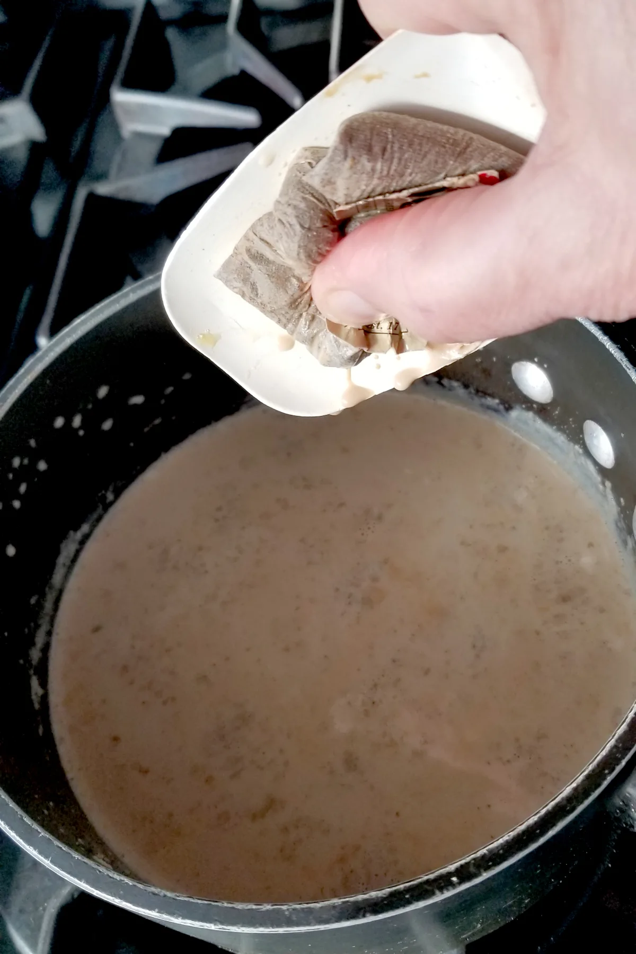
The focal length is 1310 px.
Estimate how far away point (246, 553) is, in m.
0.400
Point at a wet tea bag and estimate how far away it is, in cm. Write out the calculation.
Location: (345, 204)
Endpoints: (265, 313), (442, 127)
Size in the image = sqrt((442 - 265)^2 + (313 - 127)^2) = 257 px
Physical size ≈ 5.8 cm
Depth = focal length * physical size / size in the image = 1310 * 5.8 / 257 = 29.6 cm
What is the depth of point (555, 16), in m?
0.234
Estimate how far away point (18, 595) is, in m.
0.384
